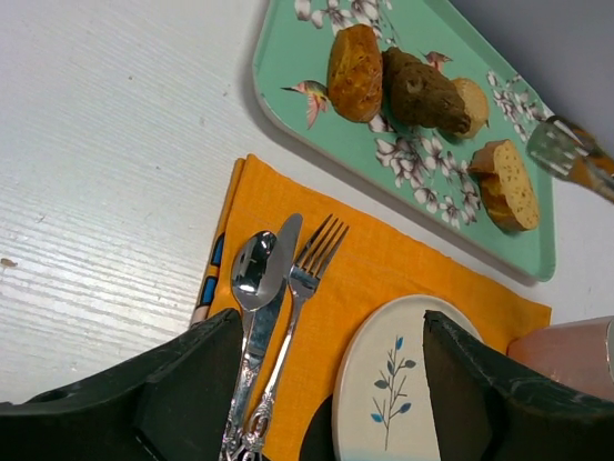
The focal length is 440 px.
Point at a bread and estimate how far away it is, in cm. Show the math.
Pixel: (509, 199)
Edge pixels: (486, 144), (525, 230)
Span in pixels = sqrt((525 - 486)^2 + (230 - 144)^2) = 94 px
Real span ≈ 11.2 cm
Depth = focal length * real span / span in pixels = 440 * 11.2 / 94 = 52.4 cm
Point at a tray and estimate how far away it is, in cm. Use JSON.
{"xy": [418, 166], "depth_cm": 45.0}
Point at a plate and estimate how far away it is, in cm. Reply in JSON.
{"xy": [385, 447], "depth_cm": 33.6}
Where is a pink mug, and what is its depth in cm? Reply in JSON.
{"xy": [591, 356], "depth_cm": 39.8}
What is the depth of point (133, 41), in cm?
28.8
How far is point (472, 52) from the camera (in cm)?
58.1
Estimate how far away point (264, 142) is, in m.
0.338
